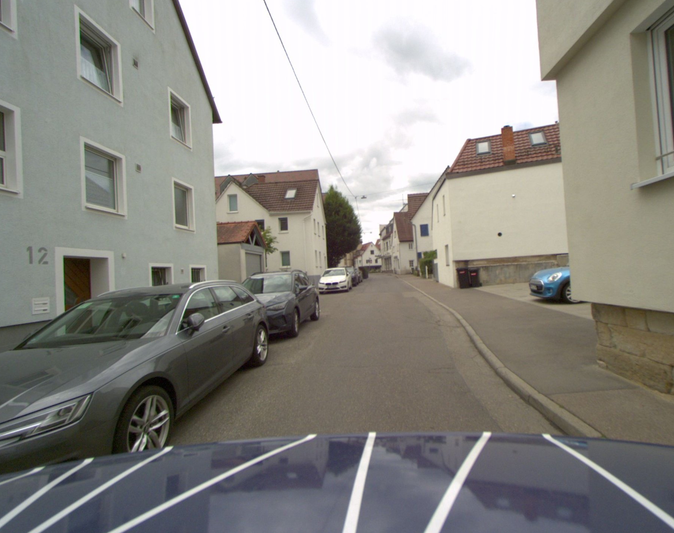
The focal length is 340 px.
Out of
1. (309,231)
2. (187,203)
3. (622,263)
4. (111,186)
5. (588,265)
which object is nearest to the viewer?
(622,263)

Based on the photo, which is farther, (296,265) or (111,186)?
(296,265)

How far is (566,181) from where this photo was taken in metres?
4.01

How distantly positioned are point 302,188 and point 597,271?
25703mm

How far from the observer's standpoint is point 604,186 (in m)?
3.34

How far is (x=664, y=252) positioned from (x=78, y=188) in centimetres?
950

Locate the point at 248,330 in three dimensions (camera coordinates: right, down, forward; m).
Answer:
(-1.29, 0.96, 5.25)

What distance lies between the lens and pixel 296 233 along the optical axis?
25.5m

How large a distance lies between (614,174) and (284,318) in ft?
19.5

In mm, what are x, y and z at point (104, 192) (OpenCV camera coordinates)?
(-5322, -1726, 8509)

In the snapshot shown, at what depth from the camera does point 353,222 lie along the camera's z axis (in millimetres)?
37603

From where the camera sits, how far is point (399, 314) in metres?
10.9

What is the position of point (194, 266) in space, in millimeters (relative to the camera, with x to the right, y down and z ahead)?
(-4533, -1, 11613)

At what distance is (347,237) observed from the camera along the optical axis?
37.0m

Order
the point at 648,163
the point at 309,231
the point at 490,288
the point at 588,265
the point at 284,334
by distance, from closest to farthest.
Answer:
the point at 648,163 → the point at 588,265 → the point at 284,334 → the point at 490,288 → the point at 309,231

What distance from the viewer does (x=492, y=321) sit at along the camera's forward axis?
820 centimetres

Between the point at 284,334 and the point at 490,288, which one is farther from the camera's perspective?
the point at 490,288

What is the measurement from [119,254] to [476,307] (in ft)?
32.4

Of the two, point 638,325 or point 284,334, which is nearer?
point 638,325

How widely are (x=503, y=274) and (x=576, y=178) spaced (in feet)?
42.2

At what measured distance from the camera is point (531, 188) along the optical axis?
15.0 meters

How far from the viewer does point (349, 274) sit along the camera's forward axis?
21663 mm

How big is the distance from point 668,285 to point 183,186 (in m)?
11.7
